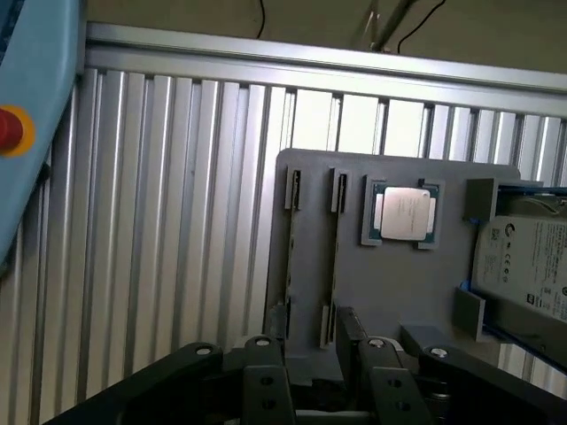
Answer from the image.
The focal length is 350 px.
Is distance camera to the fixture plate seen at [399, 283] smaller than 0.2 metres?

no

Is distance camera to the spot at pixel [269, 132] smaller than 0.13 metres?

no

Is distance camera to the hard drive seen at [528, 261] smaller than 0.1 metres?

no

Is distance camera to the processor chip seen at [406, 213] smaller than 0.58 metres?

yes

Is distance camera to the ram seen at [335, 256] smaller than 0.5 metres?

yes

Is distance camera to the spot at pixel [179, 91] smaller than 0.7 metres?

yes

